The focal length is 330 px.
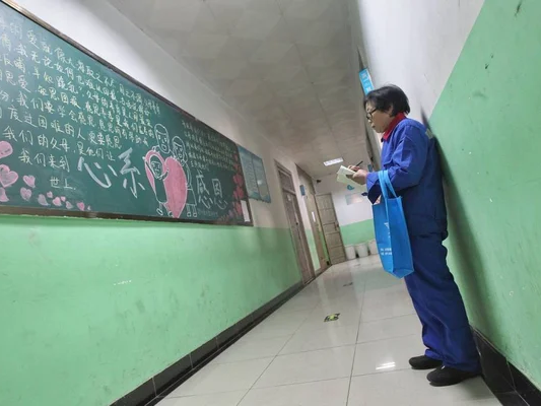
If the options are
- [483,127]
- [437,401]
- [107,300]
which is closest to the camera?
[483,127]

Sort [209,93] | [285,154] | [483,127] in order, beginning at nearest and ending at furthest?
[483,127] < [209,93] < [285,154]

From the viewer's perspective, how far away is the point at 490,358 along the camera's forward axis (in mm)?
1246

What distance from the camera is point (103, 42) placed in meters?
2.30

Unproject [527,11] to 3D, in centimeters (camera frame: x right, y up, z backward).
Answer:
(44, 33, -57)

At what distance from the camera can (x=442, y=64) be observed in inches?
41.6

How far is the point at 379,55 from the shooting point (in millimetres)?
2265

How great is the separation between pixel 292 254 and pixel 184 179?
314cm

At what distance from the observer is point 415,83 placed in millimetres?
1481

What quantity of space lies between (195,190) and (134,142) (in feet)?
2.40

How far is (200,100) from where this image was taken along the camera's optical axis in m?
3.71

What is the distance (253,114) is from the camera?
514cm

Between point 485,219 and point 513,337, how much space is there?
14.7 inches

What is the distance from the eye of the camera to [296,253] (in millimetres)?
5800

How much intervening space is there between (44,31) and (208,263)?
1.87 metres

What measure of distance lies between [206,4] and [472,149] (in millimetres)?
2644

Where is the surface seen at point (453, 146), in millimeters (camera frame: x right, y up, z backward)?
(626, 193, -1135)

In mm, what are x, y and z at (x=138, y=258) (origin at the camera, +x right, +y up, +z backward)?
(-804, -337, -1987)

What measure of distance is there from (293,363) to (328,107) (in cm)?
457

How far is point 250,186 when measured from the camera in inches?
169

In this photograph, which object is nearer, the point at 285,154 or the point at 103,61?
the point at 103,61

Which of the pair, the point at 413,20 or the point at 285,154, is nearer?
the point at 413,20

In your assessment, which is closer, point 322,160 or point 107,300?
point 107,300
